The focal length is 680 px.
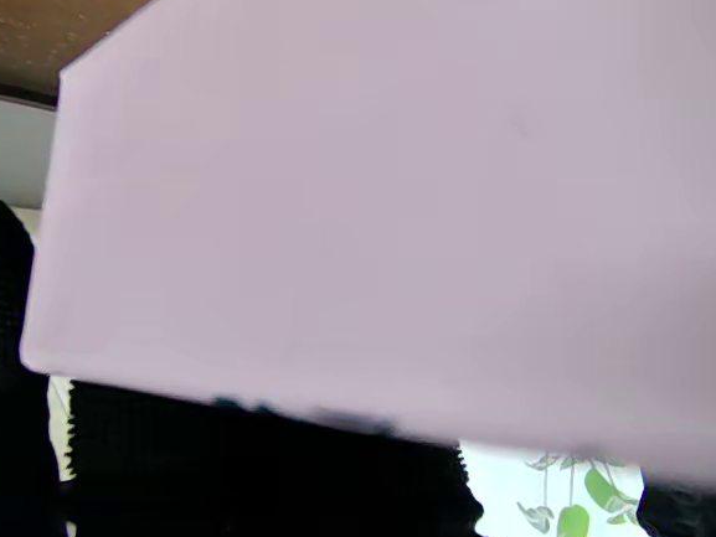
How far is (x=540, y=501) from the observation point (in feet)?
2.92

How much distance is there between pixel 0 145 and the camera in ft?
1.03

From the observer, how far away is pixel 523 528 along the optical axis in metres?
0.86

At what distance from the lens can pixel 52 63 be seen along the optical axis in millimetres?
228

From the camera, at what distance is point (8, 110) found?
28.0cm
